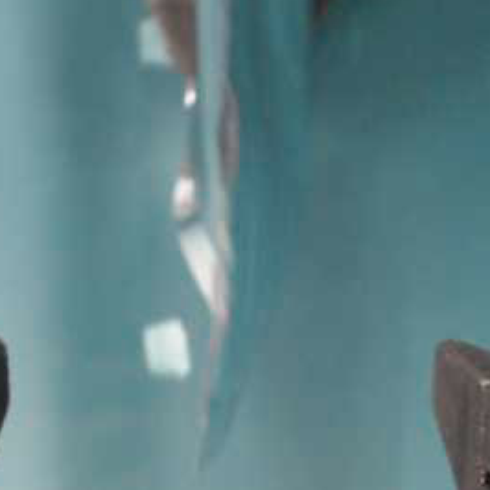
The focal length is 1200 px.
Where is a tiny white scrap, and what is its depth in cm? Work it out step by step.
Location: (170, 347)
Endpoints: (166, 321), (166, 376)
Size in the image = 376 - 321 = 55 px
True size ≈ 1.7 cm
Depth = focal length × true size / size in the image = 1200 × 1.7 / 55 = 37.1 cm
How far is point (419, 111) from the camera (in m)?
0.35
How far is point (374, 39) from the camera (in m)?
0.34
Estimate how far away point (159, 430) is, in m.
0.36
